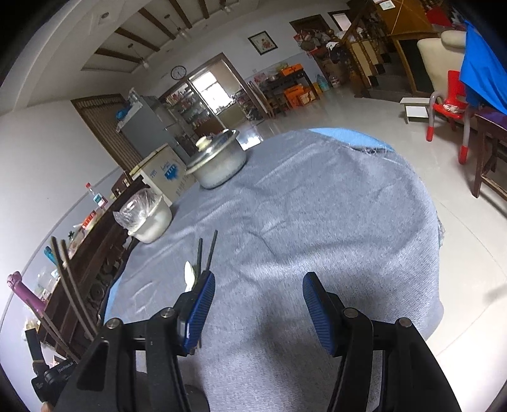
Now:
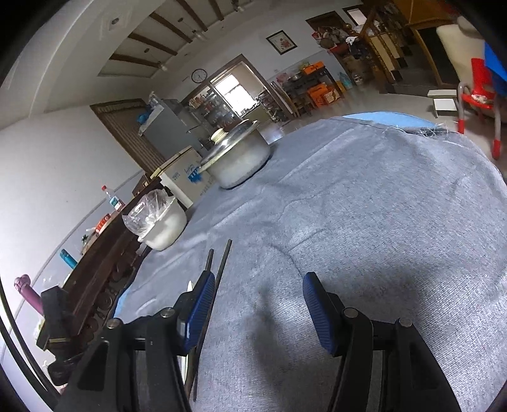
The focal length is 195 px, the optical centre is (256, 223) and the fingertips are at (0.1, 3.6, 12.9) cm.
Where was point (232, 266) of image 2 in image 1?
[219, 249]
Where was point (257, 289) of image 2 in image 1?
[240, 261]
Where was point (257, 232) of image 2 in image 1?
[237, 224]
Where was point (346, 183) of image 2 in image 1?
[303, 189]
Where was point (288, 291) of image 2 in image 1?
[261, 259]
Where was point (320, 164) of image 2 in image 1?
[286, 173]
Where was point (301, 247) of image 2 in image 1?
[270, 233]
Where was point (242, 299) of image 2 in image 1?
[230, 270]
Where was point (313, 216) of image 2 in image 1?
[278, 212]
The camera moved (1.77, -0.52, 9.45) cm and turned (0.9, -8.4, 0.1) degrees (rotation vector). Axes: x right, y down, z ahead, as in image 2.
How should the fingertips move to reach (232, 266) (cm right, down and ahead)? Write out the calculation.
Same point in image 1: (219, 249)
Lens distortion: small
With the camera's turn undone = (219, 249) rotated by (-0.9, 8.4, -0.1) degrees = (248, 252)
Parallax in x = 248 - 232 = 16 px
Pixels from centre = 248 - 256 = -8 px
Depth = (focal length * move right - pixels from centre * move ahead) / parallax = (195 * 1.77 - (-8) * 9.45) / 16 = (345.15 - (-75.6)) / 16 = 420.75 / 16 = 26.3 cm
Right of the camera ~ -3.4 cm
Down from the camera ~ 5.9 cm
From the fingertips = (right, down, depth) - fingertips = (-3.4, 5.9, 26.3) - (0.1, 3.6, 12.9) = (-3.5, 2.3, 13.4) cm
Between the fingers? no
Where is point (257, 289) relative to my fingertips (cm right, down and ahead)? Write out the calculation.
Same point in image 1: (240, 261)
Lens distortion: small
With the camera's turn undone = (240, 261) rotated by (-0.9, 8.4, -0.1) degrees = (269, 264)
Parallax in y = 264 - 289 = -25 px
Pixels from centre = 264 - 223 = 41 px
Depth = (focal length * move down - pixels from centre * move ahead) / parallax = (195 * (-0.52) - 41 * 9.45) / (-25) = (-101.4 - 387.45) / (-25) = -488.85 / (-25) = 19.6 cm
Right of the camera ~ 0.1 cm
Down from the camera ~ 6.9 cm
From the fingertips = (right, down, depth) - fingertips = (0.1, 6.9, 19.6) - (0.1, 3.6, 12.9) = (0.0, 3.3, 6.7) cm
Between the fingers? no
